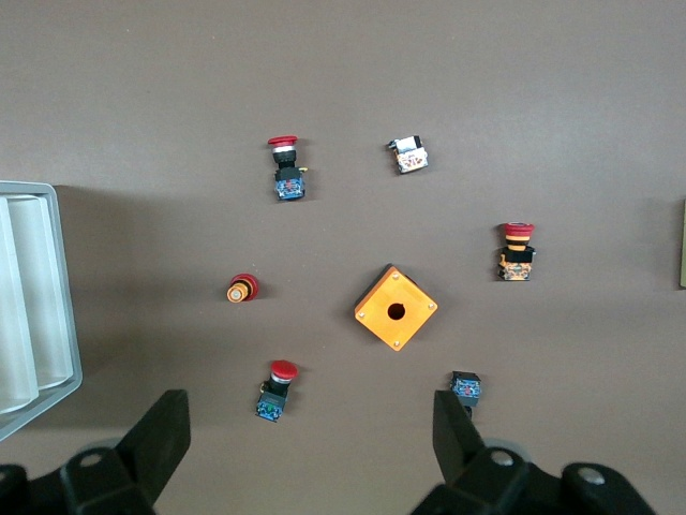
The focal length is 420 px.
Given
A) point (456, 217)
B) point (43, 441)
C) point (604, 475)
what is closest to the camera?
point (604, 475)

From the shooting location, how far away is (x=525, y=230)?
53.2cm

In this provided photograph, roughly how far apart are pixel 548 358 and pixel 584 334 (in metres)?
0.06

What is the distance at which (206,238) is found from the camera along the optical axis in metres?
0.56

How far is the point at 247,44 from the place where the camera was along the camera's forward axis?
523 millimetres

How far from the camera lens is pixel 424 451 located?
2.004 ft

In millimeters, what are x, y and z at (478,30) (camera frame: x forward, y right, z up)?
(519, 167, 292)

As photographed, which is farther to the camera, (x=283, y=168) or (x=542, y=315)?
(x=542, y=315)

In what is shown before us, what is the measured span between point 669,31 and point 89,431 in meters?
0.96

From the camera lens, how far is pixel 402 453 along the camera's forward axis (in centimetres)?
61.1

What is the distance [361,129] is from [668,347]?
528 mm

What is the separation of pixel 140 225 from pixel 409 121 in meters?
0.39

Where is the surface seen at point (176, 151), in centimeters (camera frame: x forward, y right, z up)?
(54.5, -22.4, 14.5)

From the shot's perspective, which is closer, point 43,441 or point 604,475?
point 604,475

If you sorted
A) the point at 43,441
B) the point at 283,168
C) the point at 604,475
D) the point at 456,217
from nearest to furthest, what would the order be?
the point at 604,475 < the point at 283,168 < the point at 456,217 < the point at 43,441

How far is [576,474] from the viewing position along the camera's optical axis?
9.8cm

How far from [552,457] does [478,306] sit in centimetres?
26.2

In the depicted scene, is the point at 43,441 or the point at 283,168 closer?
the point at 283,168

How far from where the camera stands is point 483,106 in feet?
1.75

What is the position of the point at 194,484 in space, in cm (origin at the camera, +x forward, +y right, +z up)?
(62.1, -22.8, -33.5)

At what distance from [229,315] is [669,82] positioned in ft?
2.15

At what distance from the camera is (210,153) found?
0.55 meters

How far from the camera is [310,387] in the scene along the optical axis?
23.44 inches
